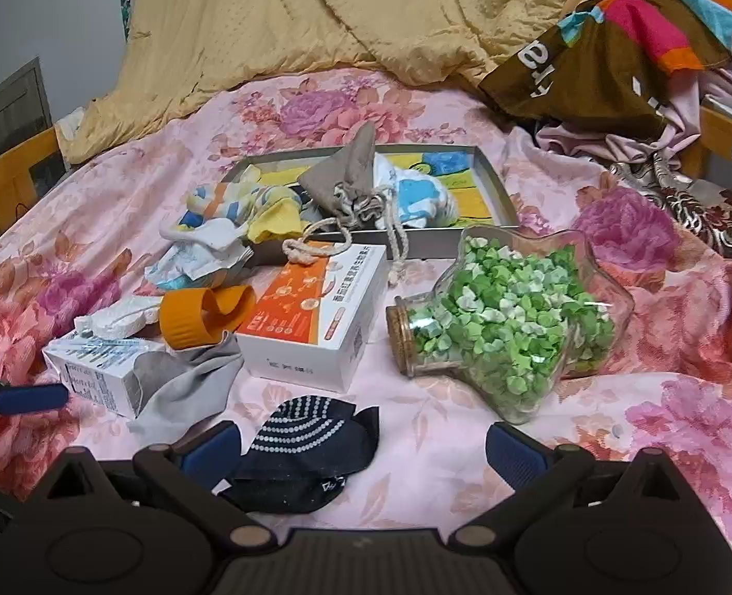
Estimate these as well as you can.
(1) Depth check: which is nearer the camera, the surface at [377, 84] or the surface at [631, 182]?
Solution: the surface at [631, 182]
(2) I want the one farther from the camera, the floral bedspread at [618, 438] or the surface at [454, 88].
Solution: the surface at [454, 88]
